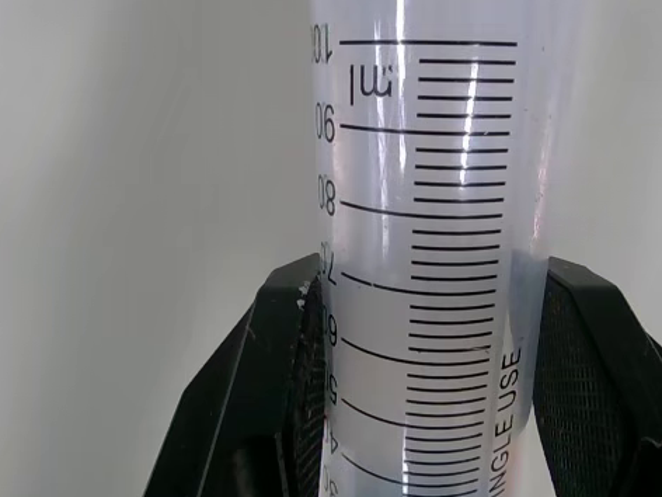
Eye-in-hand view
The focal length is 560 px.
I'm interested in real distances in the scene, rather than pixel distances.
Operator: Based on this photo, what's the distance between pixel <446, 42> and pixel <407, 83>?
Robot: 7 mm
Operator: Report the depth value at pixel <565, 389>.
Robot: 77 mm
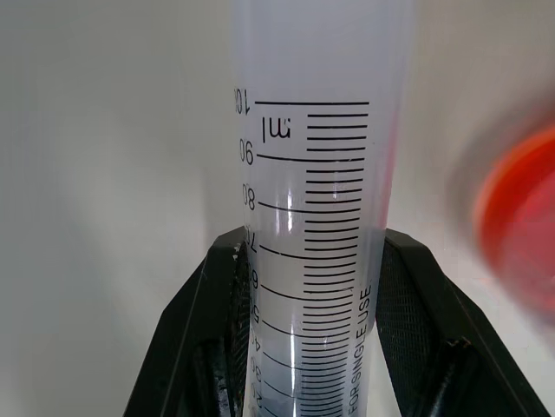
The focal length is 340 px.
Operator: Based on this photo, what's the distance between pixel <192, 309> and the syringe at <316, 175>?
Robot: 36 mm
Operator: Report the depth value at the syringe at <316, 175>.
Robot: 70 mm
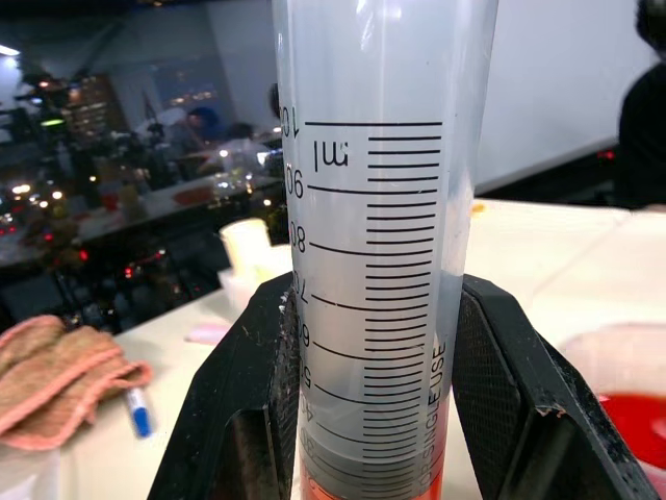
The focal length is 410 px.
Operator: Based on this photo, what's the distance between pixel <374, 341> and pixel <325, 483>?
Robot: 40 mm
Operator: Report the depth value at pixel <421, 338>.
Robot: 74 mm
